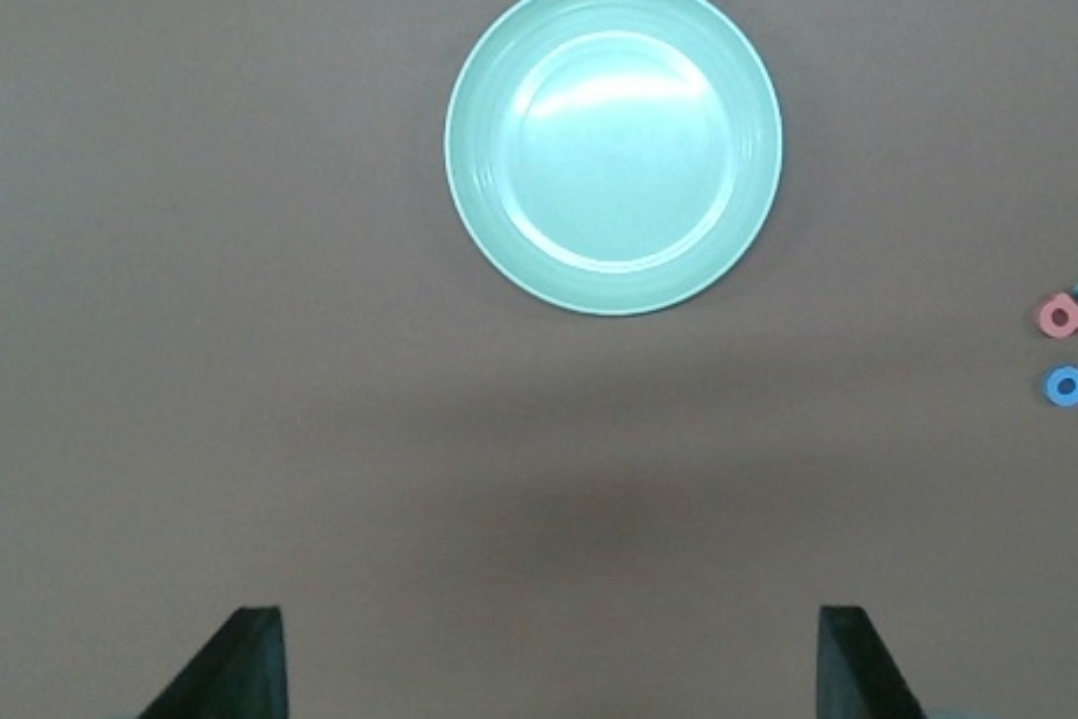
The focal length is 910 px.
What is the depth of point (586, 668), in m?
0.594
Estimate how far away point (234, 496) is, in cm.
58.6
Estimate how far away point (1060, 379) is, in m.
0.559
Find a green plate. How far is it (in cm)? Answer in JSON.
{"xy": [612, 134], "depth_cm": 54.6}
